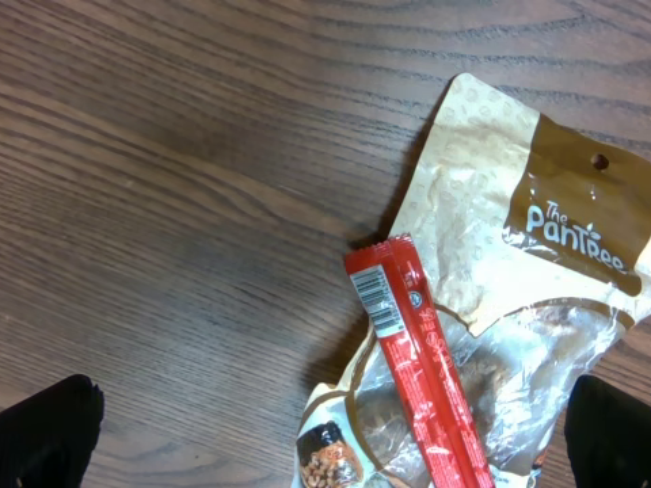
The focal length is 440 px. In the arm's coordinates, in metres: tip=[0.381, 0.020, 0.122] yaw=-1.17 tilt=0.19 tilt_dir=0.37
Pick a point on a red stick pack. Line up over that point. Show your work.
Red stick pack: pixel (385, 271)
Spot straight below the gripper: (323, 246)
Gap right in the picture ≈ 0.029 m
Gap up in the picture ≈ -0.007 m
Picture right, in the arm's axes = (cos(yaw), sin(yaw)) = (cos(-1.17), sin(-1.17)) = (0.390, -0.921)
Picture up, in the arm's axes = (-sin(yaw), cos(yaw)) = (0.921, 0.390)
Move = gap right · picture right + gap up · picture up = 0.029 · (0.390, -0.921) + (-0.007) · (0.921, 0.390) = (0.005, -0.029) m
Target = tip + move = (0.381, 0.020) + (0.005, -0.029) = (0.386, -0.009) m
Length of the move = √(0.005² + (-0.029)²) = 0.029 m
Lined up before moving (within 0.02 m)? 0.029 ≥ 0.02, so no
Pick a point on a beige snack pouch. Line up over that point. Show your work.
Beige snack pouch: pixel (566, 237)
Spot straight below the gripper: (323, 246)
Gap right in the picture ≈ 0.107 m
Gap up in the picture ≈ 0.011 m
Picture right, in the arm's axes = (cos(yaw), sin(yaw)) = (cos(-1.17), sin(-1.17)) = (0.390, -0.921)
Picture up, in the arm's axes = (-sin(yaw), cos(yaw)) = (0.921, 0.390)
Move = gap right · picture right + gap up · picture up = 0.107 · (0.390, -0.921) + 0.011 · (0.921, 0.390) = (0.052, -0.094) m
Target = tip + move = (0.381, 0.020) + (0.052, -0.094) = (0.433, -0.074) m
Length of the move = √(0.052² + (-0.094)²) = 0.107 m
Lined up before moving (within 0.02 m)? 0.107 ≥ 0.02, so no
